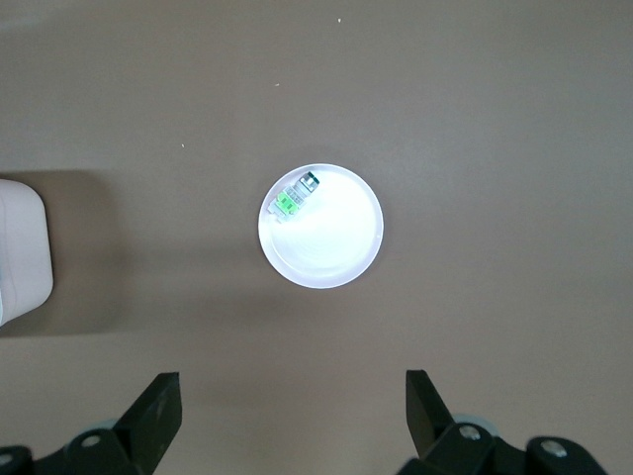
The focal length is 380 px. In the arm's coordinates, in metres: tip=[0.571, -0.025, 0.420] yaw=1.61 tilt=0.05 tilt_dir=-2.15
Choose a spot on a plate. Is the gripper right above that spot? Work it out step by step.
Plate: pixel (328, 244)
Spot straight below the gripper: (319, 253)
Gap right in the picture ≈ 0.014 m
Gap up in the picture ≈ 0.012 m
Picture right, in the arm's axes = (cos(yaw), sin(yaw)) = (cos(1.61), sin(1.61)) = (-0.039, 0.999)
Picture up, in the arm's axes = (-sin(yaw), cos(yaw)) = (-0.999, -0.039)
Move = gap right × picture right + gap up × picture up = 0.014 × (-0.039, 0.999) + 0.012 × (-0.999, -0.039) = (-0.013, 0.014) m
New position = tip + move = (0.571, -0.025) + (-0.013, 0.014) = (0.558, -0.011) m
Length of the move = √((-0.013)² + 0.014²) = 0.019 m
Lined up (within 0.02 m)? 0.019 < 0.02, so yes
